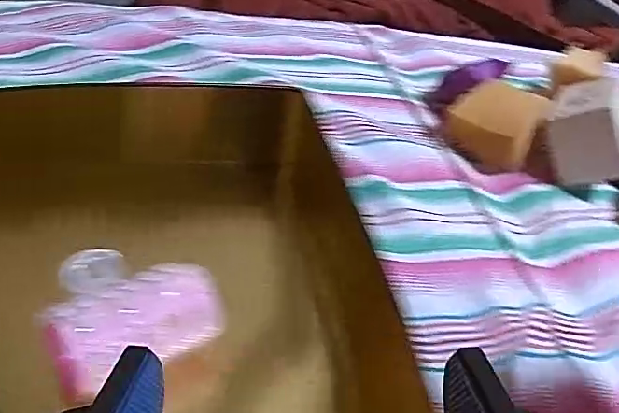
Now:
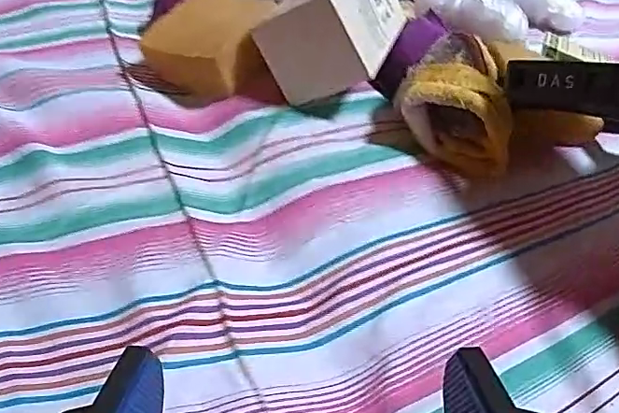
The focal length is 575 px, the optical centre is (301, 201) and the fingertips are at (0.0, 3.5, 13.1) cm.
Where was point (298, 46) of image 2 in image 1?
[579, 142]
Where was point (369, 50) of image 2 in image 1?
out of view
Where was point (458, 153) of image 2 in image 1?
out of view
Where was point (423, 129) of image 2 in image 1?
out of view
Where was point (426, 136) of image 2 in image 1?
out of view
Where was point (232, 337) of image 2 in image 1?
[559, 343]
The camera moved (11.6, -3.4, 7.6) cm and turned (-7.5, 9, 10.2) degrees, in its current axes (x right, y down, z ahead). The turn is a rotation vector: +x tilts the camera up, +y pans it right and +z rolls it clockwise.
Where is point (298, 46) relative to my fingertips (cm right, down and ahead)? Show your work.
Same point in image 1: (579, 142)
Lens distortion: too large to triangulate
Depth by eye ~ 28.7 cm
Right of the camera ~ -0.2 cm
Down from the camera ~ -7.9 cm
From the fingertips = (right, down, depth) - fingertips = (-0.2, -7.9, 28.7) - (0.0, 3.5, 13.1) = (-0.2, -11.4, 15.6) cm
Between the fingers? no
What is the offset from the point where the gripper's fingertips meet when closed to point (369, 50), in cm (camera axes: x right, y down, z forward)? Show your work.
Same point in image 1: out of view, so can't triangulate
Depth by eye ~ 28.9 cm
Right of the camera ~ 3.5 cm
Down from the camera ~ -7.8 cm
From the fingertips = (right, down, depth) - fingertips = (3.5, -7.8, 28.9) - (0.0, 3.5, 13.1) = (3.5, -11.3, 15.8) cm
Between the fingers? no
